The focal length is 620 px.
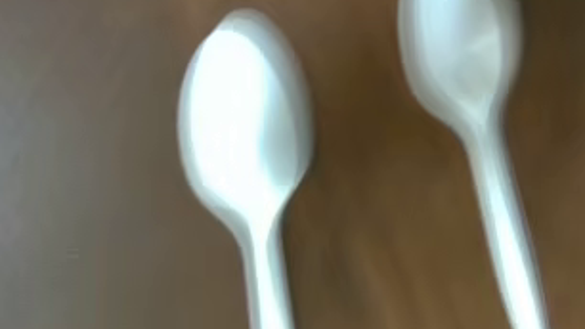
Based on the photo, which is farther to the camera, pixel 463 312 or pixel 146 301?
pixel 463 312

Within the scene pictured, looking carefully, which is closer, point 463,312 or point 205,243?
point 205,243

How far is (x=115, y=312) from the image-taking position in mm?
214

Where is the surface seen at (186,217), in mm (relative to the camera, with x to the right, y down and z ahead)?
(-34, 18, 214)

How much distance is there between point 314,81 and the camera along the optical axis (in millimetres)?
215

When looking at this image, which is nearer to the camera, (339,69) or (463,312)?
(339,69)

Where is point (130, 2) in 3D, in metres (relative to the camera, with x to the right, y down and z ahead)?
(-0.048, -0.048, 0.203)

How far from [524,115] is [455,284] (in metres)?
0.07

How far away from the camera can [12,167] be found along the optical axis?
20.4 centimetres

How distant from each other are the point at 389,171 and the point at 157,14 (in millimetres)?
92

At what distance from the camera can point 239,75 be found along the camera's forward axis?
211 millimetres

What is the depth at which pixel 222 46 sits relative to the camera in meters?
0.21

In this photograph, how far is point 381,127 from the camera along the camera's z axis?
221 mm

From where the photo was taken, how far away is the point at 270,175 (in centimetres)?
21.6

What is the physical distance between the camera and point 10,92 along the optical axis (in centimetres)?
20.1

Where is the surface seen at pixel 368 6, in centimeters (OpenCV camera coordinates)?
(2.6, -5.3, 21.5)

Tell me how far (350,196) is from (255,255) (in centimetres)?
4.0

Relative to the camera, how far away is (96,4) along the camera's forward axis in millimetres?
201

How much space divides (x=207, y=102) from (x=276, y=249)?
5.5cm

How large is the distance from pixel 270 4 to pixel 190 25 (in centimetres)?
2.6
